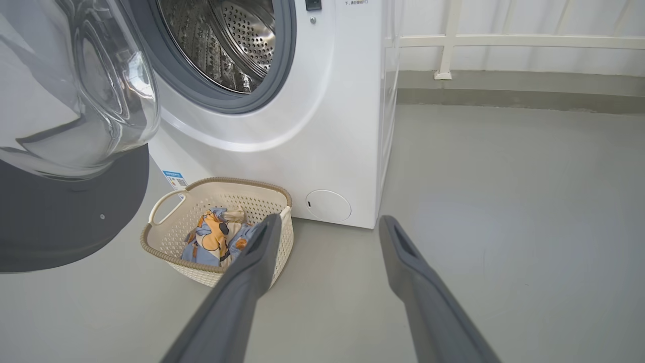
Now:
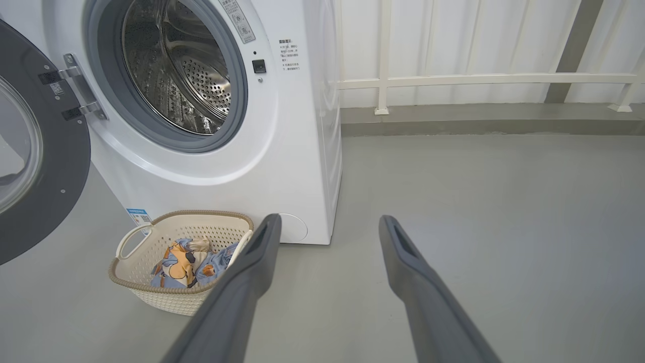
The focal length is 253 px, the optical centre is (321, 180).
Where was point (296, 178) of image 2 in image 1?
[345, 150]
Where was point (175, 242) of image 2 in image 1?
[209, 210]
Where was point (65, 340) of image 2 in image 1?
[102, 298]
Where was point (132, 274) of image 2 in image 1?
[165, 240]
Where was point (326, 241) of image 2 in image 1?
[371, 224]
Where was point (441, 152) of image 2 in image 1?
[513, 128]
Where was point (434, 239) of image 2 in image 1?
[503, 235]
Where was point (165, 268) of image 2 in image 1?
[198, 237]
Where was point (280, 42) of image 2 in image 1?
out of view
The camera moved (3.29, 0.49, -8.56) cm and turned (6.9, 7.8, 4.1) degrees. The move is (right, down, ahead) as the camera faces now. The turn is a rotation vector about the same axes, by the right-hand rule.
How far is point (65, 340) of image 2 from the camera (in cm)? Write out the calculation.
Match in image 1: (102, 298)
Lens distortion: too large to triangulate
Estimated depth ≈ 51.5 cm
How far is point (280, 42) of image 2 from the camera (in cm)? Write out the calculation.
Match in image 1: out of view, so can't triangulate
Estimated depth ≈ 38.7 cm
